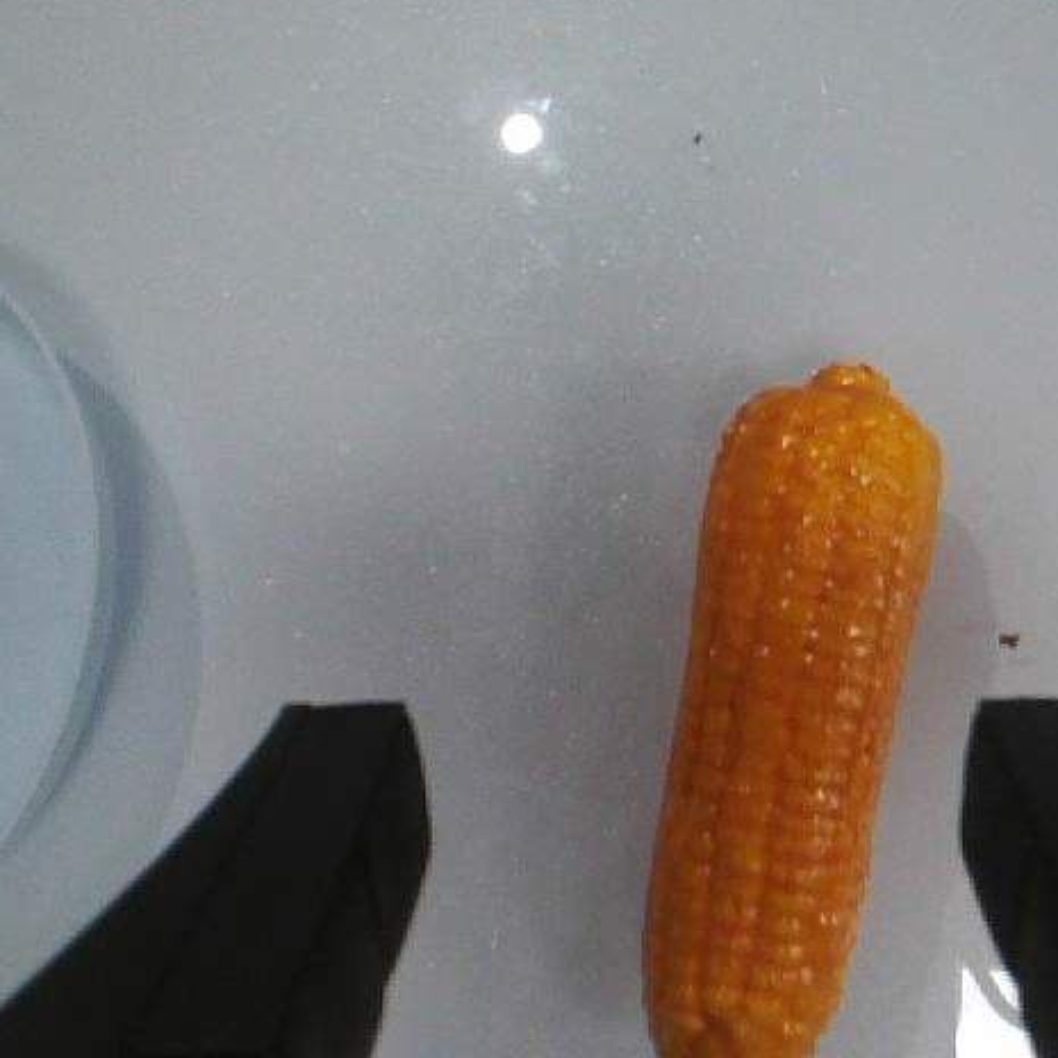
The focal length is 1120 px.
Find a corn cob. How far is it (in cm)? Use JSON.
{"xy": [817, 544], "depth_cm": 19.5}
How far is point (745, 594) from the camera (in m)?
0.20
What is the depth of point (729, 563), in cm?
20.1
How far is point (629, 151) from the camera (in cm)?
26.6
